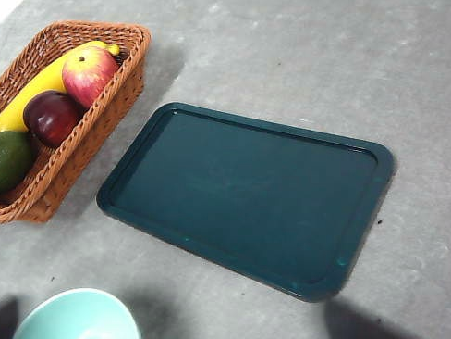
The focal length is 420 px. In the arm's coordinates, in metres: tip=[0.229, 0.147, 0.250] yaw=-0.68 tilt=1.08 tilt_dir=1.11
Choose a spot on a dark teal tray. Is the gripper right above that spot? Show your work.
Dark teal tray: at (273, 201)
Where the gripper would land: below the picture
Offset right in the picture ≈ 0.019 m
Offset up in the picture ≈ 0.190 m
Picture right, in the arm's axes = (cos(yaw), sin(yaw)) = (cos(-0.68), sin(-0.68)) = (0.778, -0.629)
Picture up, in the arm's axes = (-sin(yaw), cos(yaw)) = (0.629, 0.778)
Move = offset right × picture right + offset up × picture up = 0.019 × (0.778, -0.629) + 0.190 × (0.629, 0.778) = (0.134, 0.136) m
Goal = tip + move = (0.229, 0.147) + (0.134, 0.136) = (0.363, 0.283) m
Length of the move = √(0.134² + 0.136²) = 0.191 m
Lined up (within 0.02 m)? 0.191 ≥ 0.02, so no
